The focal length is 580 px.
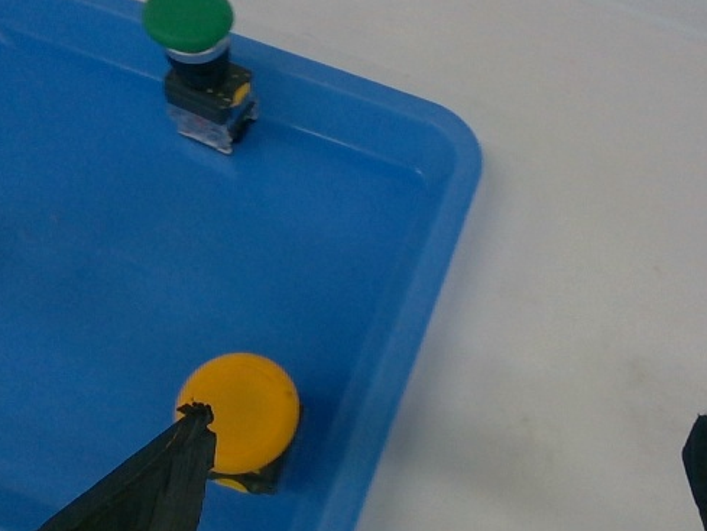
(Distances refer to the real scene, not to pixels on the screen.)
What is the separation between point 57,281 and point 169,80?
109 mm

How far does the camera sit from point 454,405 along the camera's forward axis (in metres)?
0.262

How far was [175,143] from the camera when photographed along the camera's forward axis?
0.320m

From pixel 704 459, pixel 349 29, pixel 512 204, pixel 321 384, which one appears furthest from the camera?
pixel 349 29

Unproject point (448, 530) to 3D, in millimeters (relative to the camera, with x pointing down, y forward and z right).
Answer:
(113, 238, 40)

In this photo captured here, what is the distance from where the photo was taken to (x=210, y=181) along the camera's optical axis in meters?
0.309

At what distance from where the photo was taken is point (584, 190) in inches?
12.56

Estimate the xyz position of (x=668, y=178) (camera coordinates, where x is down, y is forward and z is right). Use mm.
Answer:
(-50, 326, 182)

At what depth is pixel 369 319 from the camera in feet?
0.911

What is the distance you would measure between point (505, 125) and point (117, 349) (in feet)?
0.783

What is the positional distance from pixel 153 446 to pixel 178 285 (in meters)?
0.202

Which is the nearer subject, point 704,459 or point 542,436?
point 704,459

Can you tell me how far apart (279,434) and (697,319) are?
8.96 inches

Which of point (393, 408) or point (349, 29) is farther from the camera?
point (349, 29)

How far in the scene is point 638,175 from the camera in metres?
0.326

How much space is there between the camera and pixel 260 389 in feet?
0.612

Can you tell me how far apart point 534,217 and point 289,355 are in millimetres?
149

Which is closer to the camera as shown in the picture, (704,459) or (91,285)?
(704,459)

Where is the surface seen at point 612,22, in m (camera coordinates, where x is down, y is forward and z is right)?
(-0.162, 0.384, 0.173)

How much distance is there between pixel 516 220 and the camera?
308mm

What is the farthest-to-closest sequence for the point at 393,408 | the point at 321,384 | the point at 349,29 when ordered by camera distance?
1. the point at 349,29
2. the point at 321,384
3. the point at 393,408

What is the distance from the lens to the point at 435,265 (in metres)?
0.261

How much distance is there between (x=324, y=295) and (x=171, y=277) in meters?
0.074
